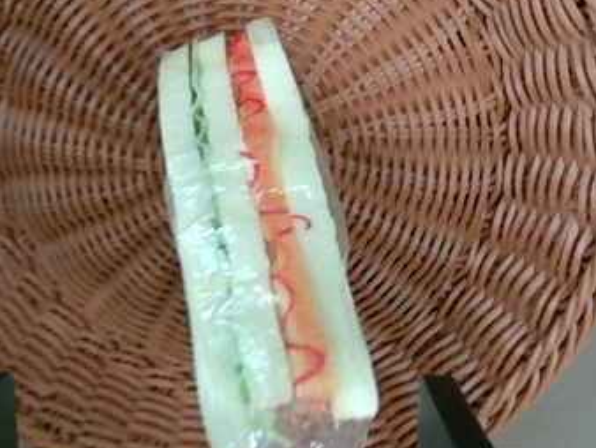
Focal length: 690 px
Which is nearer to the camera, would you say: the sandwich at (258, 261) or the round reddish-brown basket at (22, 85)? sandwich
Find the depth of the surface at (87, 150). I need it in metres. 0.280
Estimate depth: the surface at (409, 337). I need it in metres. 0.307
